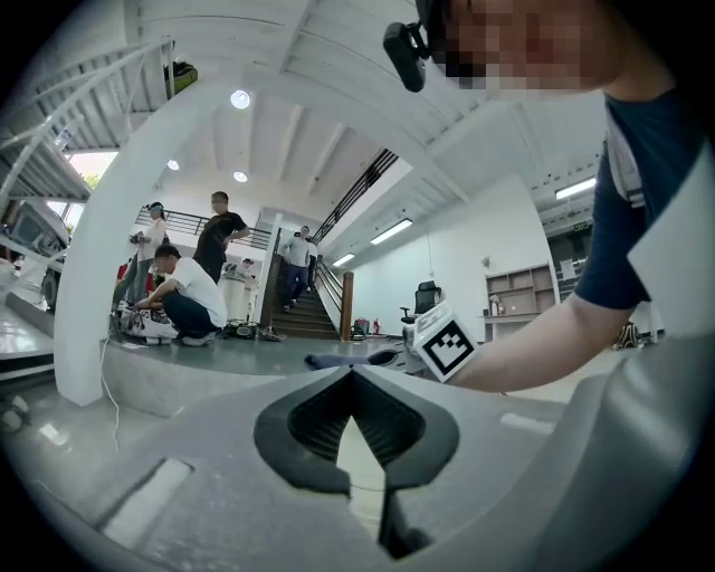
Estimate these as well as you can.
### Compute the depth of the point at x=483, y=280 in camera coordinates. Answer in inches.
Its depth is about 86.8 in.

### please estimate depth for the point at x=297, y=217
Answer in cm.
Depth: 734.3 cm.

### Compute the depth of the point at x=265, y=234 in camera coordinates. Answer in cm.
Close to 665.5 cm.

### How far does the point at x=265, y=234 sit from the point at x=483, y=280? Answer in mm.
That's roughly 7648 mm.

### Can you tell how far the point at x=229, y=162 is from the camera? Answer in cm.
480.1 cm from the camera.

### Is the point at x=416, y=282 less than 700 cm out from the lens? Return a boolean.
True

